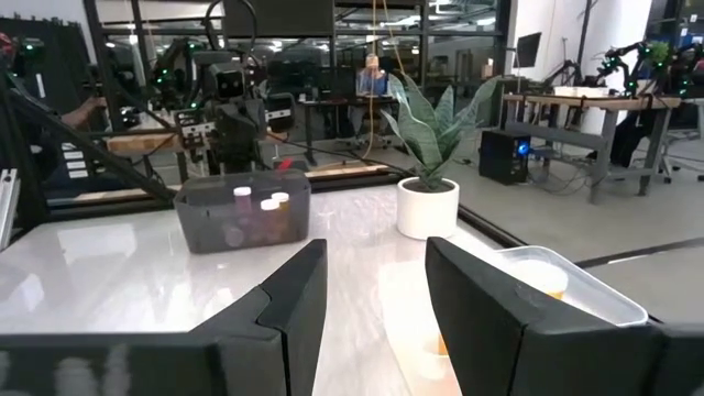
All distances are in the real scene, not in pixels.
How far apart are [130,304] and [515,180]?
312.0 cm

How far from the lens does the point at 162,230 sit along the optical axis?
591 mm

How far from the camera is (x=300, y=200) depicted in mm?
512

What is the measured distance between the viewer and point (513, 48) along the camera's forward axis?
376.6 centimetres

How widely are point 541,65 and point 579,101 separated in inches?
46.20

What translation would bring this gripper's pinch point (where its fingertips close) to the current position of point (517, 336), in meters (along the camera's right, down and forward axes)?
(0.017, 0.005, -0.049)

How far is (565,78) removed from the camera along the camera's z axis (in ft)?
10.698

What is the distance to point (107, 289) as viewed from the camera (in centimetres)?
43.0

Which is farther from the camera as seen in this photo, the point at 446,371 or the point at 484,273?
the point at 446,371

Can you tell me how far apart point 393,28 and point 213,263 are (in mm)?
3698

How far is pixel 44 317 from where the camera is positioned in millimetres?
383

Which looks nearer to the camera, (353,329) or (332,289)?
(353,329)

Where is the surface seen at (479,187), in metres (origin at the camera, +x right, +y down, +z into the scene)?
(1.067, -0.073, 3.023)

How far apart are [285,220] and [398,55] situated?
357.9 centimetres

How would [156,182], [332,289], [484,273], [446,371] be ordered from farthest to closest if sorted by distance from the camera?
[156,182] > [332,289] > [446,371] > [484,273]

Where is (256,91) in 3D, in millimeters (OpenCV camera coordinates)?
(-143, -156, 536)

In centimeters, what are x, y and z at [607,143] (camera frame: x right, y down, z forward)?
(177.4, -36.6, 247.2)

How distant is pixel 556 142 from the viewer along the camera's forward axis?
2880mm

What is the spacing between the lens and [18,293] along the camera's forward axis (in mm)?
429

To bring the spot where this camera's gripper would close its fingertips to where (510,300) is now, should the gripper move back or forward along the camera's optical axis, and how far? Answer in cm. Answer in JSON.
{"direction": "back", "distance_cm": 4.2}

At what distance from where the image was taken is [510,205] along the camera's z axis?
2.653 m

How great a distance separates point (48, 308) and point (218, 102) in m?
0.326

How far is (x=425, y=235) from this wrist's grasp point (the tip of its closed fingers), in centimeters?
43.1

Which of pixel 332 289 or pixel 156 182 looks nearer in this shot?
pixel 332 289

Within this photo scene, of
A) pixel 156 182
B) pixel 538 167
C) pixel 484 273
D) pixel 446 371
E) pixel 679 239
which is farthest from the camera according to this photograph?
pixel 538 167

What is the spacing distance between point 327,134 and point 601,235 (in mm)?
2502

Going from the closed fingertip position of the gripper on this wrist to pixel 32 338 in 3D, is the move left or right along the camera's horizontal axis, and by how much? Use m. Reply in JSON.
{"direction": "left", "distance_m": 0.042}
